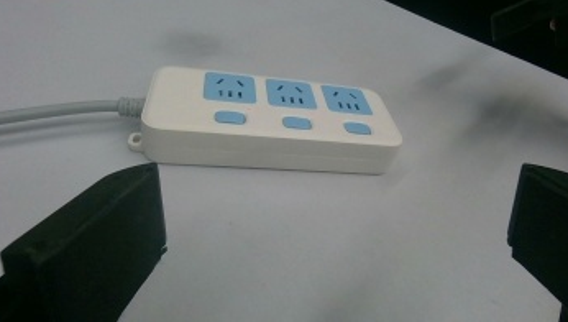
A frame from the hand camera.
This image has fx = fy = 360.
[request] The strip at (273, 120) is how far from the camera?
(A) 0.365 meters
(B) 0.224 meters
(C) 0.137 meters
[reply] (B) 0.224 meters
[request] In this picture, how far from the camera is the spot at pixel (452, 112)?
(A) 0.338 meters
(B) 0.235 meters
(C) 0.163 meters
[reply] (A) 0.338 meters
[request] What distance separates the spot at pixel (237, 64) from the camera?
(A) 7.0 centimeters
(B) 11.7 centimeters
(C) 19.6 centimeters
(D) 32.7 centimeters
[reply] (D) 32.7 centimeters
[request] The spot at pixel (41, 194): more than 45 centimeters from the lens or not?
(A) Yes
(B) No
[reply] (B) No
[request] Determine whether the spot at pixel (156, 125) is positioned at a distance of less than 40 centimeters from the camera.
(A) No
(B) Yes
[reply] (B) Yes
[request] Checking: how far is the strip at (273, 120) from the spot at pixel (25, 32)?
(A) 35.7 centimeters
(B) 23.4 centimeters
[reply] (B) 23.4 centimeters
